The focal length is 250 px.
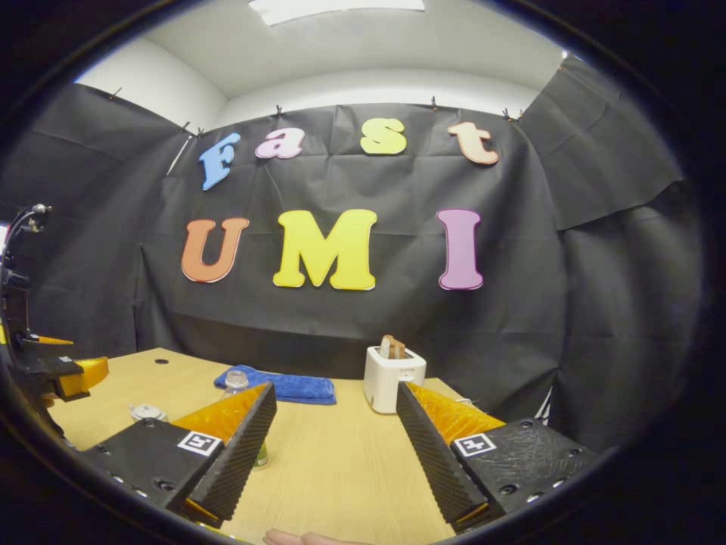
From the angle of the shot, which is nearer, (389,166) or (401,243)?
(401,243)

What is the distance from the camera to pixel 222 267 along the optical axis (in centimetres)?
87.2

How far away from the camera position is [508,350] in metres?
0.677

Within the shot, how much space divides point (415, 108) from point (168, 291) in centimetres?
165.3

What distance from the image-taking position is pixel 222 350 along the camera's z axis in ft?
2.614

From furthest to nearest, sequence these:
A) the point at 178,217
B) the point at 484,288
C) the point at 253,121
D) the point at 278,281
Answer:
the point at 253,121
the point at 178,217
the point at 278,281
the point at 484,288

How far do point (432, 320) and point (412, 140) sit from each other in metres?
0.883

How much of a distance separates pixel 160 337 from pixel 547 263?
5.641 feet

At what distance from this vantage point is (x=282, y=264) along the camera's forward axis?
846 mm

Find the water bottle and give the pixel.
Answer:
(236, 381)

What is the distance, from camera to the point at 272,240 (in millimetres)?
880

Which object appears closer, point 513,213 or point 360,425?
point 360,425

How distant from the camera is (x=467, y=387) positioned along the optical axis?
695mm

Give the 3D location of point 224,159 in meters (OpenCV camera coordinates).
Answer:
(-0.741, -0.720, 1.042)

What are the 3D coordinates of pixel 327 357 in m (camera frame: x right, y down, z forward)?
(-0.117, 0.324, 0.764)

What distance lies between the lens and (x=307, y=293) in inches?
31.94

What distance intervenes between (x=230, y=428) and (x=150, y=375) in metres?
0.786

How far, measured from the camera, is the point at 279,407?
1.605 ft
